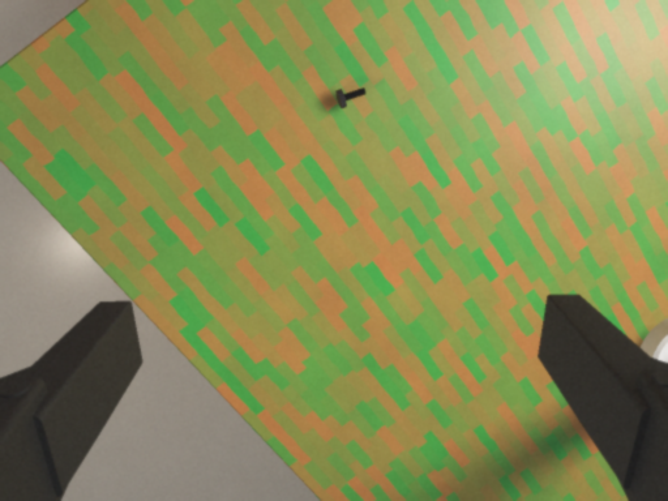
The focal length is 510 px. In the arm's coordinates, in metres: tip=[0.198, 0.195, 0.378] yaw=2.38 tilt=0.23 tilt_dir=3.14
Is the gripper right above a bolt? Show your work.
Bolt: at (350, 95)
Where the gripper would land: (275, 189)
Gap right in the image ≈ 0.060 m
Gap up in the image ≈ 0.071 m
Image right, in the arm's axes = (cos(yaw), sin(yaw)) = (cos(2.38), sin(2.38)) = (-0.724, 0.690)
Image up, in the arm's axes = (-sin(yaw), cos(yaw)) = (-0.690, -0.724)
Move = gap right * image right + gap up * image up = 0.060 * (-0.724, 0.690) + 0.071 * (-0.690, -0.724) = (-0.092, -0.010) m
New position = tip + move = (0.198, 0.195) + (-0.092, -0.010) = (0.106, 0.185) m
Length of the move = sqrt((-0.092)^2 + (-0.010)^2) = 0.093 m
Lined up (within 0.02 m)? 0.093 >= 0.02, so no
